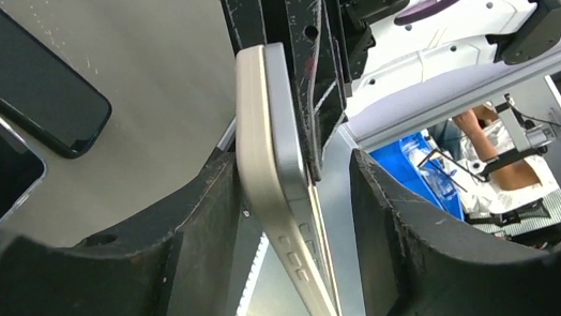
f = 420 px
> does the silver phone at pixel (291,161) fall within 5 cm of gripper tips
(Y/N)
Y
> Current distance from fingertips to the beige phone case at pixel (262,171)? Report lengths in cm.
Approximately 2.5 cm
